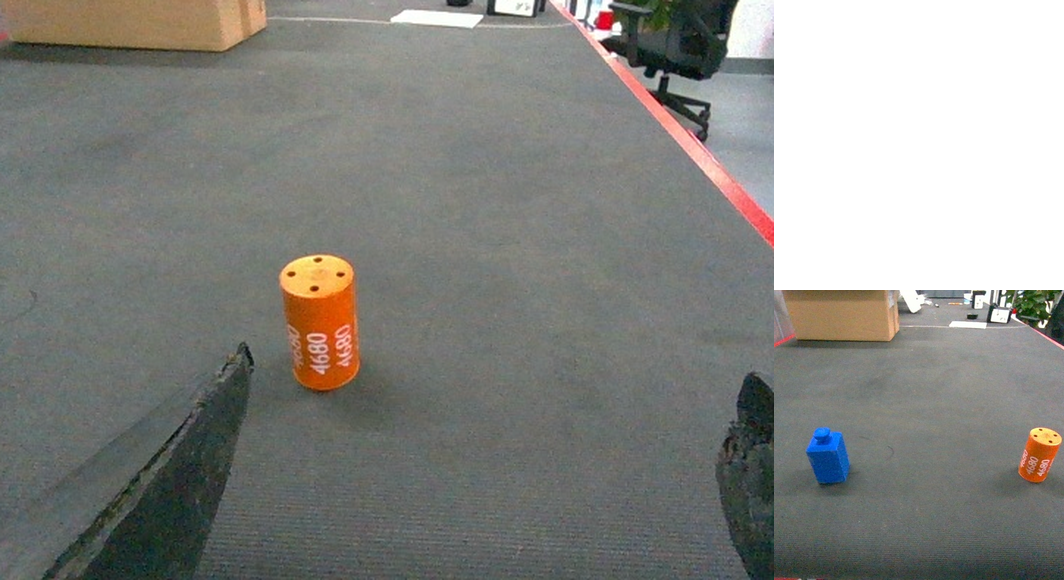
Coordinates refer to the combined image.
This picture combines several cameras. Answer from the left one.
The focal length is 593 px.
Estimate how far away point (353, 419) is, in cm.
37.6
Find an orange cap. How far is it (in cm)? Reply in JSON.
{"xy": [320, 320], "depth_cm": 36.3}
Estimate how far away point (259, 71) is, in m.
1.062
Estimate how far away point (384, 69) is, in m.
1.081
